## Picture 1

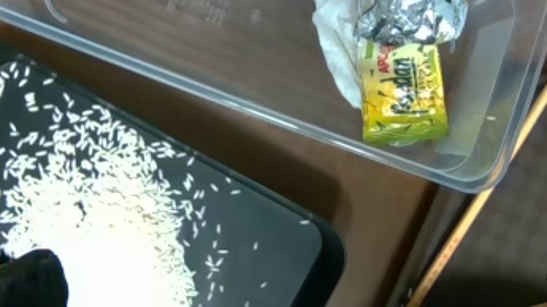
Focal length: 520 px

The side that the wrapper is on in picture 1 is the right.
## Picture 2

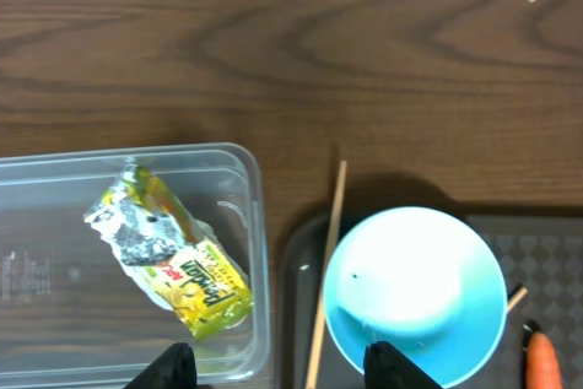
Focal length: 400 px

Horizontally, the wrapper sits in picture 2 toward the left.
